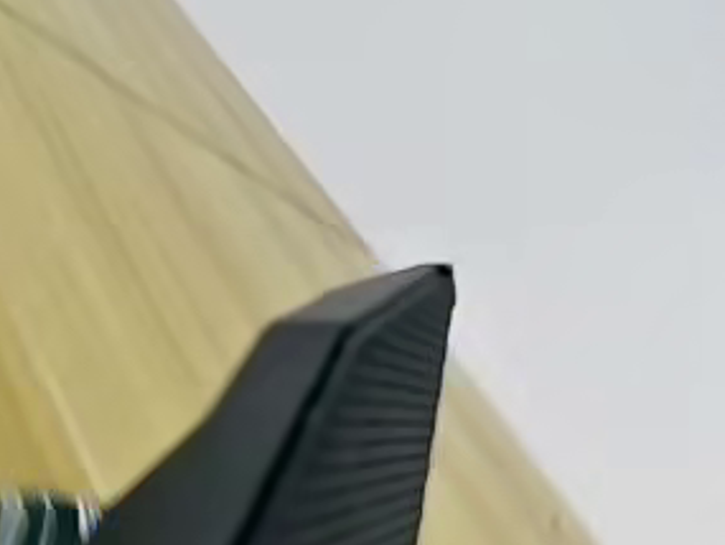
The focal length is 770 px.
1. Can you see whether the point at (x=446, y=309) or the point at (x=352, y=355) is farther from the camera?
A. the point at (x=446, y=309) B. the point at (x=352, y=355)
A. the point at (x=446, y=309)
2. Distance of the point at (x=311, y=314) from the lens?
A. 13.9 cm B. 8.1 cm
B. 8.1 cm
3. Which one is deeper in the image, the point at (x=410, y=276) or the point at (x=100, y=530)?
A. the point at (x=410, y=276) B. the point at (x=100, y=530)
A. the point at (x=410, y=276)
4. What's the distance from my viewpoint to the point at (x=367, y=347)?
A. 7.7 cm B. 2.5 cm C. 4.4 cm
A. 7.7 cm
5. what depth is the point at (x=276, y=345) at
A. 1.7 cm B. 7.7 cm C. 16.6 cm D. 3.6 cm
B. 7.7 cm
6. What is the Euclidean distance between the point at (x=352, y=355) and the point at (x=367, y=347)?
0.3 cm.
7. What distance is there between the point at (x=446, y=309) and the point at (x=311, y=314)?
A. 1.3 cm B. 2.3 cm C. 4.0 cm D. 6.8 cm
B. 2.3 cm
